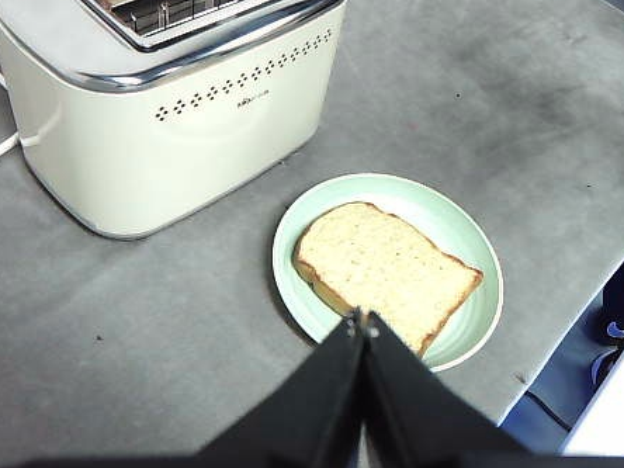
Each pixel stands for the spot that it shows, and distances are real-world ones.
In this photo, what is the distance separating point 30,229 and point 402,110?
0.38 meters

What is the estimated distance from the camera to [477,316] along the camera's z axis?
544 mm

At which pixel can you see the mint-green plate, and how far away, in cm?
[457,218], 59.4 cm

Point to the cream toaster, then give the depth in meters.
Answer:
[170, 76], 0.410 meters

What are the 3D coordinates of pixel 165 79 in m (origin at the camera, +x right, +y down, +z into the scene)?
(-0.093, -0.098, 0.409)

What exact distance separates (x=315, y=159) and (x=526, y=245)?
0.22 m

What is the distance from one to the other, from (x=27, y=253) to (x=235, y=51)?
23.5 cm

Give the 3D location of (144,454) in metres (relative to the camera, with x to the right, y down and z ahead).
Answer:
(-0.111, 0.146, 0.444)

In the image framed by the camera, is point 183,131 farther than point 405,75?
No

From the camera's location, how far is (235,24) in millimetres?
440

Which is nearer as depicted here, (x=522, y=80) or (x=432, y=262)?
(x=432, y=262)

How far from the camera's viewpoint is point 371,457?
113 mm

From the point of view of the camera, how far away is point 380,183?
60.1 cm

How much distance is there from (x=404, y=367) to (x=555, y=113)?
70.1 centimetres

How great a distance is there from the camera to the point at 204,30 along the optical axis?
1.416ft

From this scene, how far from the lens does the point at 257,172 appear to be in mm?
579

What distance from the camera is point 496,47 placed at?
0.79 metres

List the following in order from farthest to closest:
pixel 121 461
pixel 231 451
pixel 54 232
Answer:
1. pixel 54 232
2. pixel 231 451
3. pixel 121 461

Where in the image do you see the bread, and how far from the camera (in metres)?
[382,270], 0.528 metres

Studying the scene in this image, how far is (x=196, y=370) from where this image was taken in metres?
0.48
